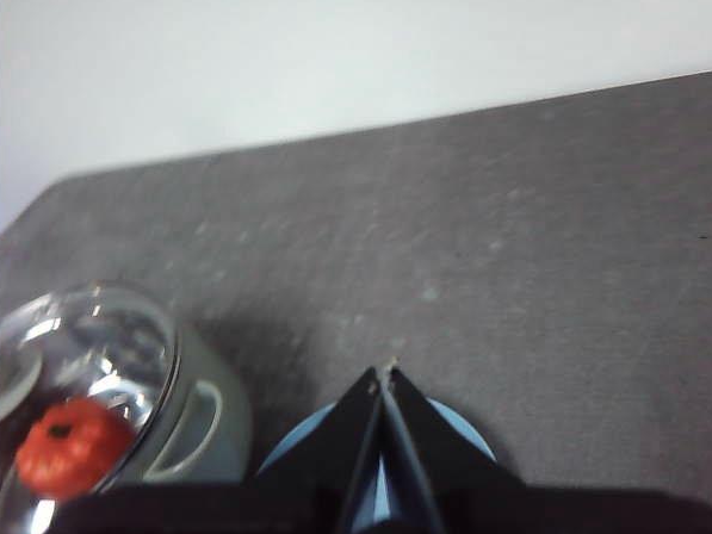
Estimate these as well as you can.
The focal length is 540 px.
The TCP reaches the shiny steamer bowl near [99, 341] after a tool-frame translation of 24 centimeters to the left, 15 centimeters down and 30 centimeters forward.
